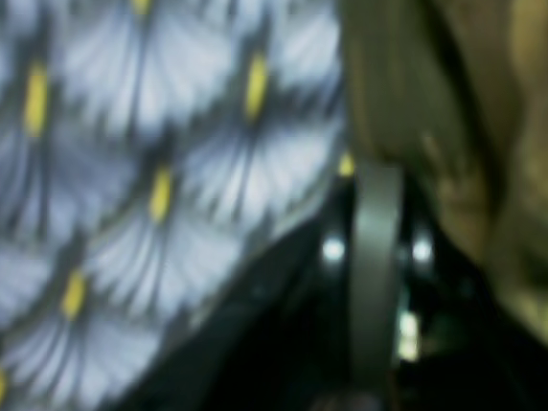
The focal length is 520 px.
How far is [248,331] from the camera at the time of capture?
7.7cm

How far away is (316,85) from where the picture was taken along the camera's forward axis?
100mm

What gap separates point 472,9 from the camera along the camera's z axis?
90 millimetres

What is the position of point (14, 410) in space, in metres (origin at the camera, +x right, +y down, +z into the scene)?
(-0.055, 0.045, 0.120)

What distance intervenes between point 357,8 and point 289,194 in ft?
0.121

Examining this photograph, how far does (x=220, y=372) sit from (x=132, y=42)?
0.060 meters

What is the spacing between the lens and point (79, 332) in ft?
0.379

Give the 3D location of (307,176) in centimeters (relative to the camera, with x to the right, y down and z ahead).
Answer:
(0.7, -0.6, 10.3)

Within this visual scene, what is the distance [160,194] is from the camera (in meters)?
0.107

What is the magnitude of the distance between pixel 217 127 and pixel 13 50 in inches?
1.37

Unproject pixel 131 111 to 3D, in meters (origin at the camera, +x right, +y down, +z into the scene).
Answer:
(-0.025, -0.017, 0.102)

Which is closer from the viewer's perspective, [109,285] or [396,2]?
[396,2]

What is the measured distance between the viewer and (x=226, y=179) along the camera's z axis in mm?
106

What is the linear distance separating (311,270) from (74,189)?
0.048m

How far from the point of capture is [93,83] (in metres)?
0.100

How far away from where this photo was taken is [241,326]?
0.255 ft

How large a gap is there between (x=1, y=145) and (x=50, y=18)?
0.024 m

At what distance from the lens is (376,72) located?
95 millimetres

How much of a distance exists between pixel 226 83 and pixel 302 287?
40 mm
